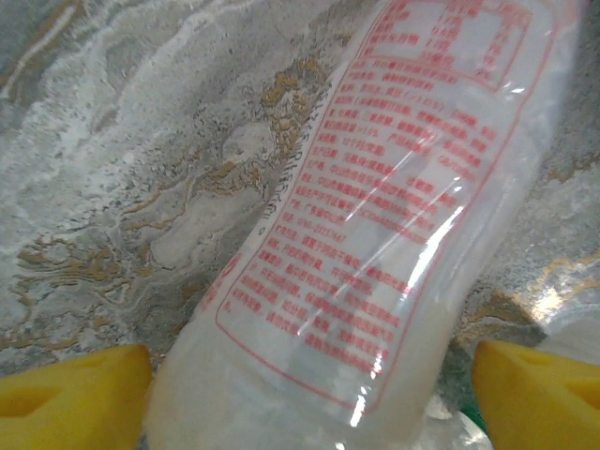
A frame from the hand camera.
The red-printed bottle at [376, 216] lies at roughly 6 centimeters from the camera.
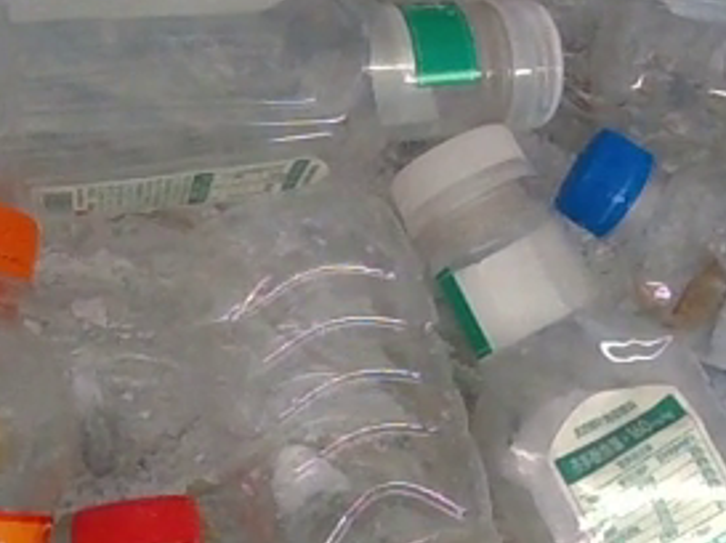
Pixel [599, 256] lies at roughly 32 centimeters from the camera.
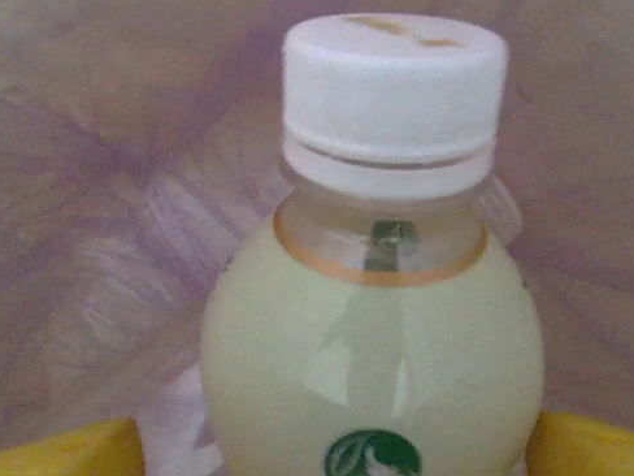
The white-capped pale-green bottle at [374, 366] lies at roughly 7 centimeters from the camera.
